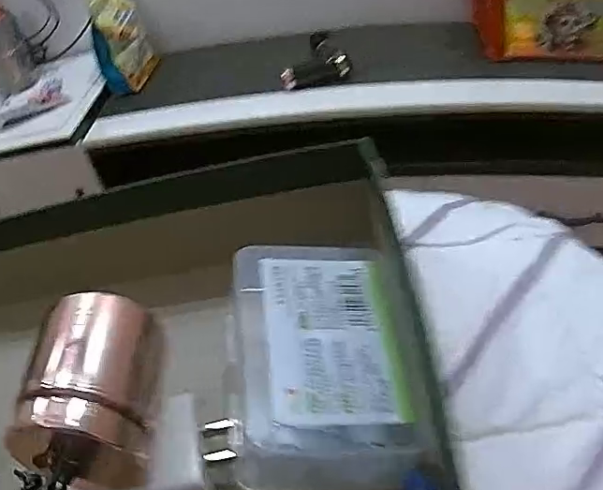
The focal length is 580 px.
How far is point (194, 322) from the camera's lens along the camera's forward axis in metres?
0.255

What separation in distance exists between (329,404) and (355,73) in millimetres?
965

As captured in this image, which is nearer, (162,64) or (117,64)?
(117,64)

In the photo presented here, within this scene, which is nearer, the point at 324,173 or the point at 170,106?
the point at 324,173

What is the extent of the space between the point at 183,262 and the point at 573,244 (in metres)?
0.187

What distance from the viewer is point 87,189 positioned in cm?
113.7

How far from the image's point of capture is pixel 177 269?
0.873 ft

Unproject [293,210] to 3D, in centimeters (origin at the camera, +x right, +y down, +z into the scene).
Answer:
(-0.3, -1.5, 25.3)

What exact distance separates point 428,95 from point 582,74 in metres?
0.322

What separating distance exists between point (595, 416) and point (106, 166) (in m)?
1.066

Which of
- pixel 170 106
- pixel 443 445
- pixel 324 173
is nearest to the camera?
pixel 443 445

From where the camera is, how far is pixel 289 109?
39.29 inches

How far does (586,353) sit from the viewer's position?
0.694 feet

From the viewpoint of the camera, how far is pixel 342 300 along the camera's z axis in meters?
0.205

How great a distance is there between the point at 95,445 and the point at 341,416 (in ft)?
0.248

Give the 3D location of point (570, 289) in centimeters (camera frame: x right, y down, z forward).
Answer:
(12.0, 1.6, 23.5)

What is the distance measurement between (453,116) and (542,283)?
76.5cm

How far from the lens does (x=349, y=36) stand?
1.199 metres

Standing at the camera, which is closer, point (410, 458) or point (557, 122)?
point (410, 458)

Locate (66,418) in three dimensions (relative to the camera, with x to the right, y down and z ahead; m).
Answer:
(-0.069, 0.051, 0.156)

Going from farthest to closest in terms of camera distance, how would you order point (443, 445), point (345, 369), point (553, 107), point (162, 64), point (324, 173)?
point (162, 64)
point (553, 107)
point (324, 173)
point (345, 369)
point (443, 445)

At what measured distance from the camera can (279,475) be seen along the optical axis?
17.0 centimetres

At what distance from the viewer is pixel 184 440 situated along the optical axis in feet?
0.604
